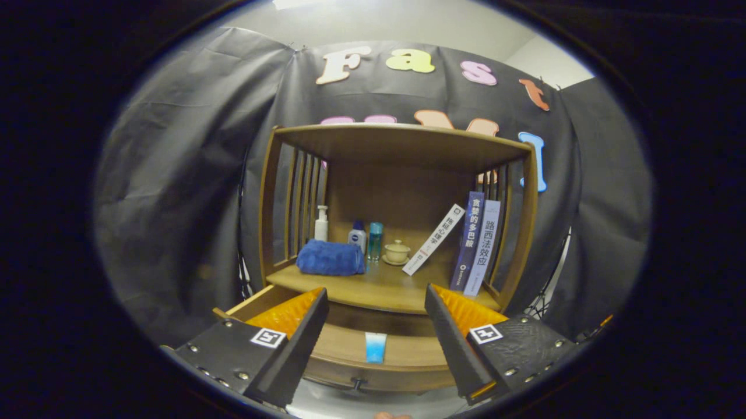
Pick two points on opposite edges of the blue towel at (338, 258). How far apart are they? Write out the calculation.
Actual size ~ 16.3 cm
Edge pixels: (298, 255), (364, 261)
Size in pixels = sqrt((364 - 298)**2 + (261 - 255)**2) = 66 px
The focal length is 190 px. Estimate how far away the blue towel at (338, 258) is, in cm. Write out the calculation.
Distance = focal length * actual size / size in pixels = 190 * 16.3 / 66 = 46.9 cm
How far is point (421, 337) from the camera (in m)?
0.340
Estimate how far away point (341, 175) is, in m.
0.658
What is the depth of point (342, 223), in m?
0.672
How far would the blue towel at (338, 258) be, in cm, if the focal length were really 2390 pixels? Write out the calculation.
Distance = focal length * actual size / size in pixels = 2390 * 16.3 / 66 = 590.3 cm
